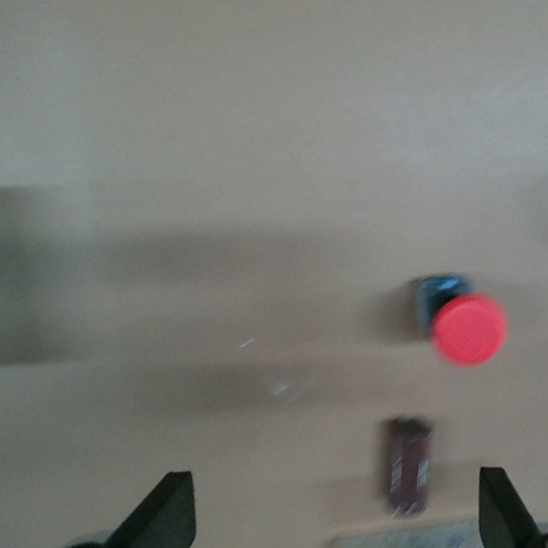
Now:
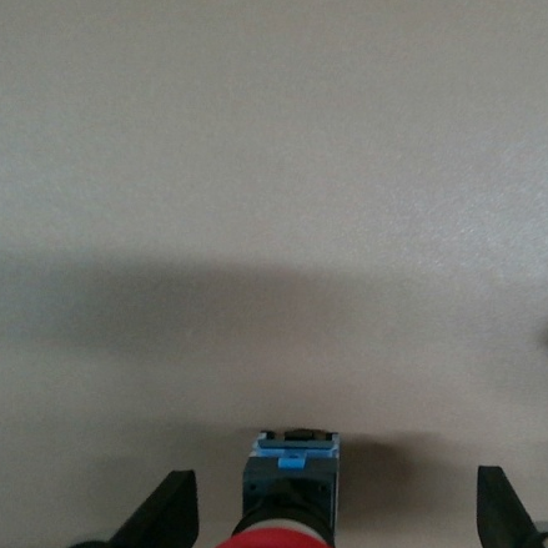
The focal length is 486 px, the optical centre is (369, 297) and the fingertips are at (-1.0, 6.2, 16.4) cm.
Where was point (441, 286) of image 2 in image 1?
[504, 184]
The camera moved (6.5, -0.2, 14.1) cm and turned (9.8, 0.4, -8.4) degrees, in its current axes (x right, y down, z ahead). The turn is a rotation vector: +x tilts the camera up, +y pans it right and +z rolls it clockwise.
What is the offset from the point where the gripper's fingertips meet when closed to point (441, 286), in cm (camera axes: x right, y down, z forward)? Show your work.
Same point in image 1: (504, 184)
Lens distortion: small
With the camera's turn undone = (504, 184) rotated by (-9.8, -0.4, 8.4) degrees = (506, 289)
Disparity in x = 506 - 441 = 65 px
Pixels from centre = 506 - 369 = 137 px
Depth = (focal length · move right - pixels from centre · move ahead) / disparity = (486 · 6.5 - 137 · 14.1) / 65 = (3159 - 1931.7) / 65 = 1227.3 / 65 = 18.9 cm
Right of the camera = (x - centre x) · depth / focal length = (441 - 369) · 18.9 / 486 = 2.8 cm
Down from the camera = (y - centre y) · depth / focal length = (286 - 297) · 18.9 / 486 = -0.4 cm
From the fingertips = (right, down, depth) - fingertips = (2.8, -0.4, 18.9) - (-1.0, 6.2, 16.4) = (3.8, -6.6, 2.5) cm
If I closed now, would that point be between the fingertips? no
